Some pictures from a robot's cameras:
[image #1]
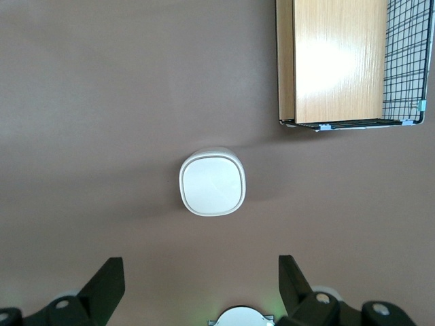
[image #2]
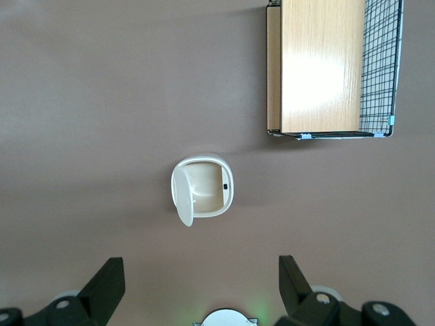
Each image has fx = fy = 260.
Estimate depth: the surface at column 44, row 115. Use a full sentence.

In camera coordinates, the surface at column 44, row 115 has a depth of 67.1 cm.

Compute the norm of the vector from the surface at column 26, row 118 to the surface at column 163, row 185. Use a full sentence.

The vector from the surface at column 26, row 118 to the surface at column 163, row 185 has a length of 39.4 cm.

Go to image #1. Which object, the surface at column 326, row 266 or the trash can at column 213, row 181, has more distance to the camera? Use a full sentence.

As for the surface at column 326, row 266 and the trash can at column 213, row 181, the farther away is the surface at column 326, row 266.

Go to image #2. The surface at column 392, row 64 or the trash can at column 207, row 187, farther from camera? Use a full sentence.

Comparing the surface at column 392, row 64 with the trash can at column 207, row 187, the object at greater depth is the trash can at column 207, row 187.

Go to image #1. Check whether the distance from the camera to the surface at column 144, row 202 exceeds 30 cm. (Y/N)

Y

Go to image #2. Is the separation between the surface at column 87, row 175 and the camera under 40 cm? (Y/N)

N

